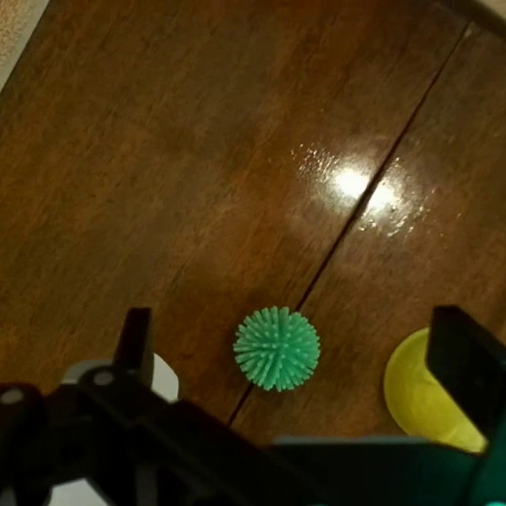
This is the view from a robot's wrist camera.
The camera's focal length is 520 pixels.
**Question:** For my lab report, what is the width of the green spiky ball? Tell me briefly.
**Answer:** Just about 38 mm.

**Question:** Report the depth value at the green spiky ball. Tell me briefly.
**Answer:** Its depth is about 222 mm.

